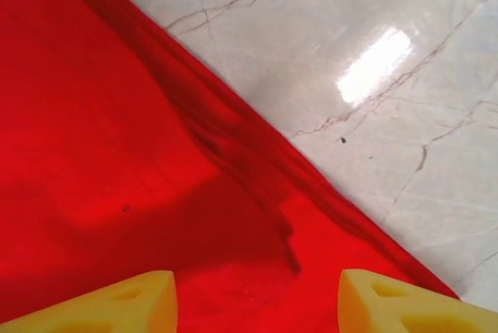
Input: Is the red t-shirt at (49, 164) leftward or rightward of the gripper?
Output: Easy: left.
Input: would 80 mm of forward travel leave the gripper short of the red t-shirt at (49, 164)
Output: Nope.
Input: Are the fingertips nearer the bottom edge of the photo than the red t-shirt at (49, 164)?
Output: Yep.
